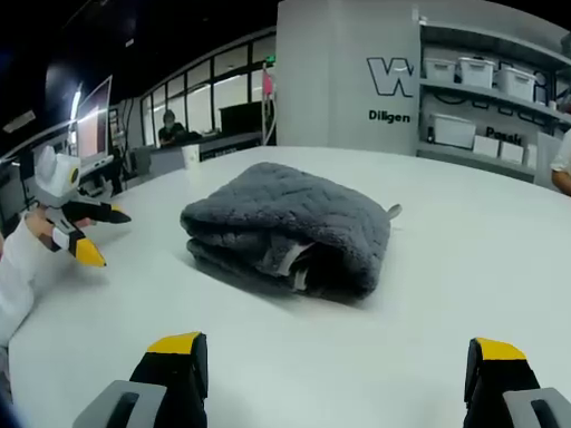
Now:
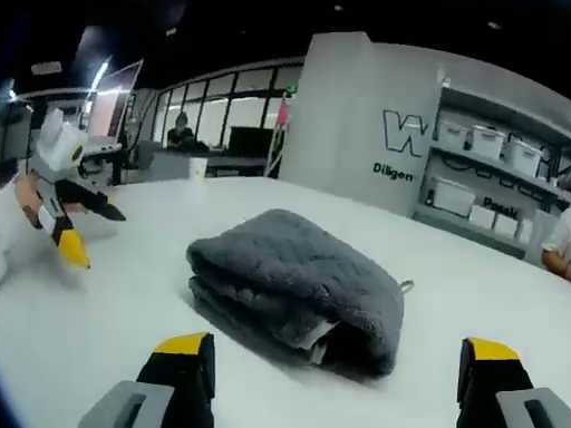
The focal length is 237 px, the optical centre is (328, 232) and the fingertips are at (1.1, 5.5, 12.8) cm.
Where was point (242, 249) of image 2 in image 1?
[222, 202]
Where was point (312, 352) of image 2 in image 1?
[294, 278]
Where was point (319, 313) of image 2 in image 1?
[290, 237]
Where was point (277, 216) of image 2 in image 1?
[257, 169]
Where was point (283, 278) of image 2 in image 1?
[255, 213]
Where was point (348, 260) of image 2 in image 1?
[320, 189]
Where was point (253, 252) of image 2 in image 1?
[232, 201]
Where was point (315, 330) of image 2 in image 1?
[288, 254]
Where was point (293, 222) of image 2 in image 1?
[271, 169]
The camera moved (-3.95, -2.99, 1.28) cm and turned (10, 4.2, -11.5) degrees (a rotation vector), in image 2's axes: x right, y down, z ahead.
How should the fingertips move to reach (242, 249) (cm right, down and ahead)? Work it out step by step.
Match in image 1: (222, 202)
Lens distortion: too large to triangulate
Estimated depth ~ 19.5 cm
Right of the camera ~ -7.5 cm
Down from the camera ~ 1.5 cm
Offset = (right, down, depth) - fingertips = (-7.5, 1.5, 19.5) - (1.1, 5.5, 12.8) = (-8.6, -4.0, 6.7) cm
Would the fingertips close on that exact spot? no
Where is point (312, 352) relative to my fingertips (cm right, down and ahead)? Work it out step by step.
Match in image 1: (294, 278)
Lens distortion: noticeable, but triangulation still works here
Corrected for the turn = (294, 278) rotated by (-10, -4.2, 11.5) degrees = (261, 313)
Parallax in x = 261 - 312 = -51 px
Pixels from centre = 261 - 328 = -67 px
Depth = (focal length * move right - pixels from centre * move ahead) / parallax = (237 * (-3.95) - (-67) * 1.28) / (-51) = (-936.15 - (-85.76)) / (-51) = -850.39 / (-51) = 16.7 cm
Right of the camera ~ -1.2 cm
Down from the camera ~ 9.4 cm
Offset = (right, down, depth) - fingertips = (-1.2, 9.4, 16.7) - (1.1, 5.5, 12.8) = (-2.3, 3.9, 3.9) cm
Would the fingertips close on that exact spot? no
